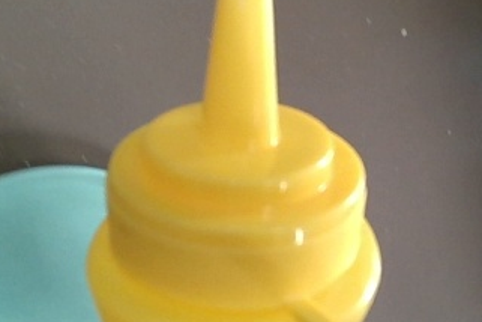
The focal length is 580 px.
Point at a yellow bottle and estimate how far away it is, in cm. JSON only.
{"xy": [236, 196], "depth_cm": 7.5}
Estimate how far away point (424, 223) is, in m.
0.54
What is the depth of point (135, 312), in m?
0.08
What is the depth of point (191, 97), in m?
0.38
